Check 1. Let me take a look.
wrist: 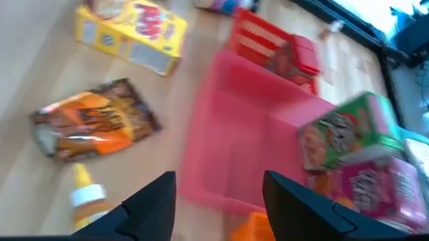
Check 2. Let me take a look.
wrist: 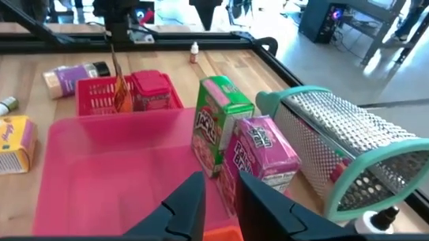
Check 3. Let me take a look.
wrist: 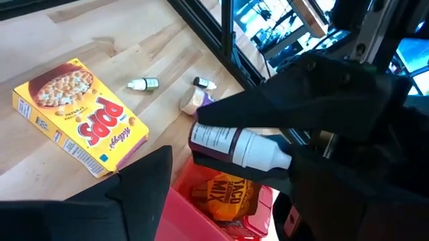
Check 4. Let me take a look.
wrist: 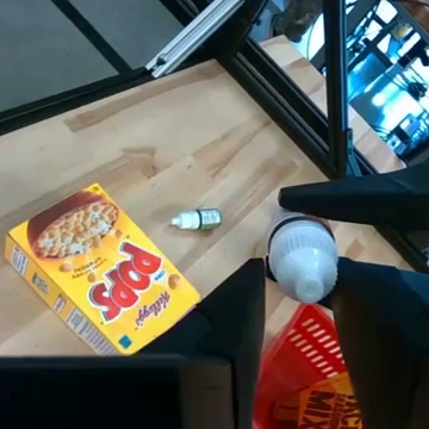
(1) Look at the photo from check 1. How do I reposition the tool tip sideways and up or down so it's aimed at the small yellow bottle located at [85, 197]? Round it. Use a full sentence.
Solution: Before approaching the small yellow bottle located at [85, 197], the arm must first move 11cm to the left and 7cm down.
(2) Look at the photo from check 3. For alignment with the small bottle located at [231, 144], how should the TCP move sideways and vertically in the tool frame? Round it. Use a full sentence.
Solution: In the wrist camera view, aligning the jaws with the small bottle located at [231, 144] takes a move of 0cm to the left and 1cm up.
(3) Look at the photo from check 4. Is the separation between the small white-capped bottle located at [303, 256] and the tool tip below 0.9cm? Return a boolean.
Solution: False
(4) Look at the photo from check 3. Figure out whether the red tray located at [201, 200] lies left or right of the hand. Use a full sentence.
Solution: Compared with the jaws, the red tray located at [201, 200] is off to the left.
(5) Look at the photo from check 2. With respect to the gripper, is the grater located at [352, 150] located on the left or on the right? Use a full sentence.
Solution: The lateral correction needed for the grater located at [352, 150] is to the right.
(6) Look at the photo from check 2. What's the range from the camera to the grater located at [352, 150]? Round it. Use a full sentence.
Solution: In camera coordinates, the grater located at [352, 150] has a depth of 29cm.
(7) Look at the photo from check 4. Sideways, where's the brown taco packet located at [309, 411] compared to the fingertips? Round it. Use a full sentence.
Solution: With respect to the gripper tips, the lateral displacement of the brown taco packet located at [309, 411] is 2cm to the right.
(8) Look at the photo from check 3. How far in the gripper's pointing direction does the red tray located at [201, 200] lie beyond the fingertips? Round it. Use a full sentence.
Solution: The forward distance from the fingertips along the tool axis to the red tray located at [201, 200] is 15cm.
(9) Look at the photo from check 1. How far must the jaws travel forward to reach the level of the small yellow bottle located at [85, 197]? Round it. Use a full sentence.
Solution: The gripper's remaining advance to be level with the small yellow bottle located at [85, 197] is 9cm.
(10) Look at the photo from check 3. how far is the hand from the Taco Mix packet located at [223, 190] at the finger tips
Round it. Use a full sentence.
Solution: The distance from the fingertips to the Taco Mix packet located at [223, 190] is 20cm.
